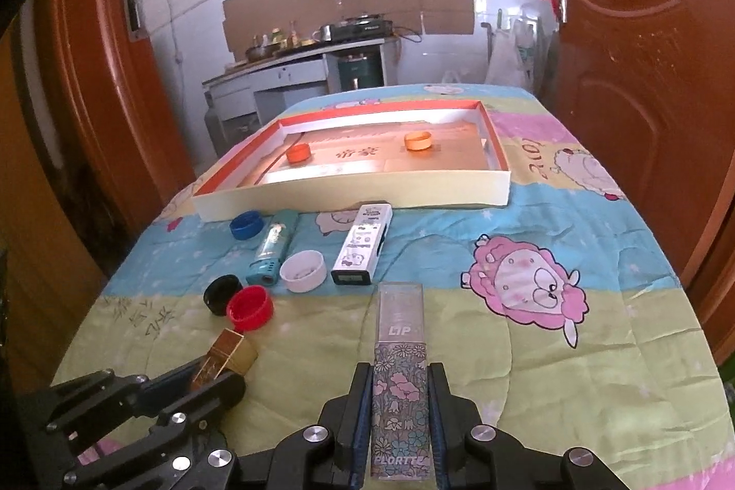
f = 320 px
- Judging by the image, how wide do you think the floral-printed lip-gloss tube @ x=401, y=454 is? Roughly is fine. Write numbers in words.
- Two centimetres
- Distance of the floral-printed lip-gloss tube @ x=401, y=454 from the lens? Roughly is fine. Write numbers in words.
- Nine centimetres
